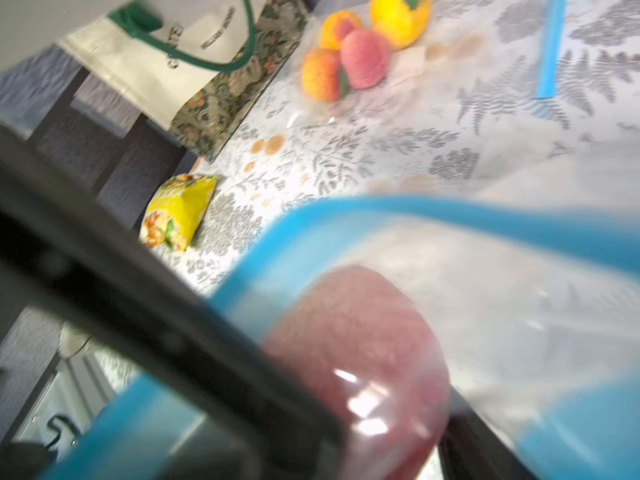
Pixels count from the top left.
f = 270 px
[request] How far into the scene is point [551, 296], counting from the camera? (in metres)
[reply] The camera is 0.191 metres from point [551, 296].
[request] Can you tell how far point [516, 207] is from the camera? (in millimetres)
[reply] 226 millimetres from the camera.
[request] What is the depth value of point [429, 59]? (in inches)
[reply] About 13.9 inches from the camera.
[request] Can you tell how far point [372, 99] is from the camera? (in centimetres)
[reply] It's roughly 37.7 centimetres from the lens.
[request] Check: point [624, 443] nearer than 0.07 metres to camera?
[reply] No.
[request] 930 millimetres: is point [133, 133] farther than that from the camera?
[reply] No.
